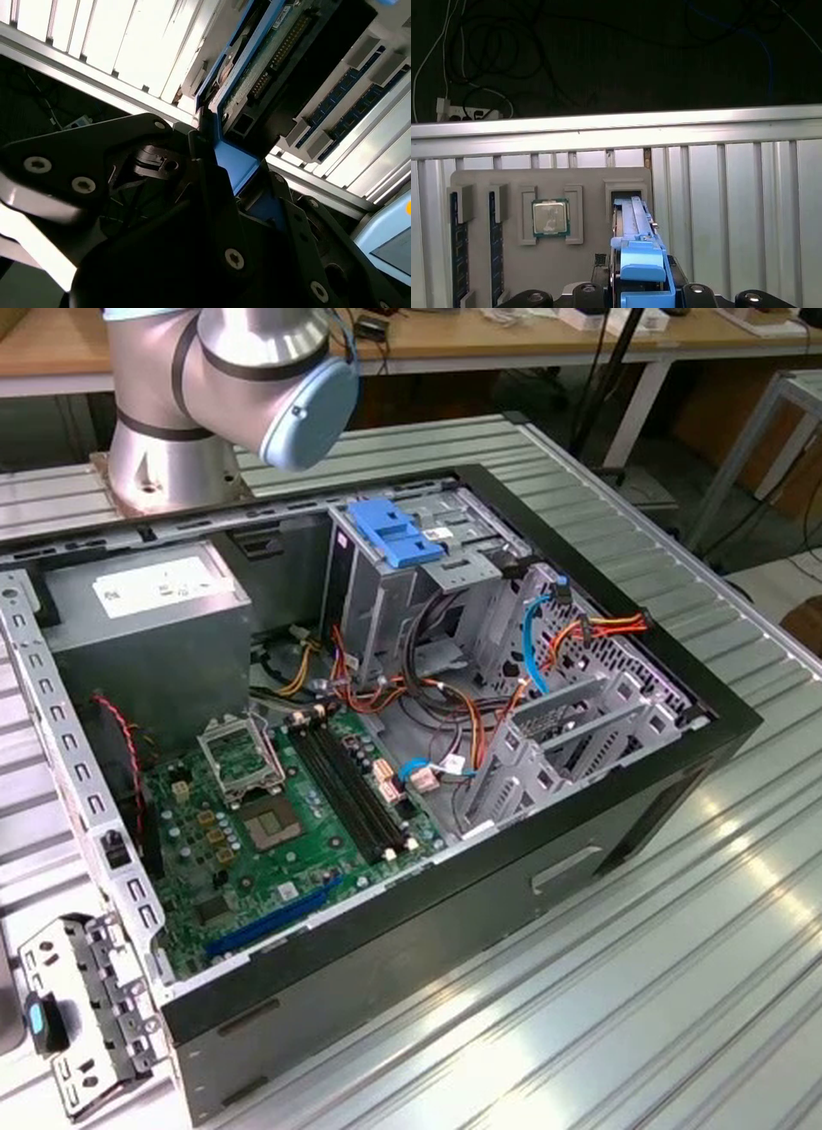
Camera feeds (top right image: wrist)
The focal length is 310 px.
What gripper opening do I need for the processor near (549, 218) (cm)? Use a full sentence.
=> The span of the processor near (549, 218) from edge to edge is 3.5 cm.
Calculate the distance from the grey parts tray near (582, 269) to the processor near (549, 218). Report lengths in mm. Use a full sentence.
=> The segment joining the grey parts tray near (582, 269) and the processor near (549, 218) has a length of 67 mm.
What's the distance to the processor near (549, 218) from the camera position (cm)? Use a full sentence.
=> From where the picture was taken, the processor near (549, 218) is about 30.5 cm away.
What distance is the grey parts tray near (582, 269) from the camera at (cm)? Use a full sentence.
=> The grey parts tray near (582, 269) sits 31.9 cm from the camera.
